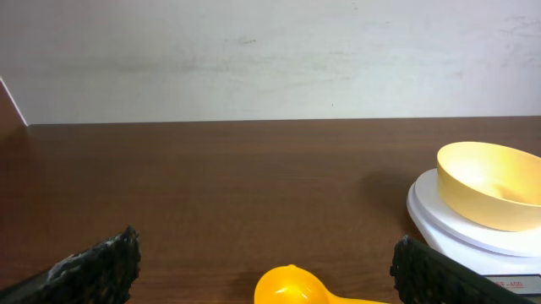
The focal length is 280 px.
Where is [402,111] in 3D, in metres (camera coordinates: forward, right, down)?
(0.622, 0.300, -0.095)

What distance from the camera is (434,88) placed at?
596 millimetres

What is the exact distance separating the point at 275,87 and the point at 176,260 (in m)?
0.410

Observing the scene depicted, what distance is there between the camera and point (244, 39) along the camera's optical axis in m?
0.547

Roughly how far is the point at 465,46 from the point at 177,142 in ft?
2.010

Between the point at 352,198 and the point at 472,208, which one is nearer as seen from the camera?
the point at 472,208

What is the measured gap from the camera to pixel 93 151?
0.516 meters

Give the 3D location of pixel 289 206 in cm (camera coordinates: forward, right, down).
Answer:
(37.3, 2.5, 7.3)

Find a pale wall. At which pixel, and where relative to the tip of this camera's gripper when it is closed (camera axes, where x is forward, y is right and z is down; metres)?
[253,58], offset (0.470, -0.036, -0.227)

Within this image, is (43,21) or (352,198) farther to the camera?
(43,21)

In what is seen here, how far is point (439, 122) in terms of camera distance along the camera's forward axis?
0.608m

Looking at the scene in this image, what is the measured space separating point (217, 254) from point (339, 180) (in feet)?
0.704

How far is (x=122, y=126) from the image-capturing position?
2.023ft

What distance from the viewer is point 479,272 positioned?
0.254 metres

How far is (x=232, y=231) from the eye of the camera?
33.4 cm

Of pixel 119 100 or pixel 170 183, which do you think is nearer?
pixel 170 183

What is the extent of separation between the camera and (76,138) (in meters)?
0.564

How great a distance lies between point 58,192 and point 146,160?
13.3 centimetres
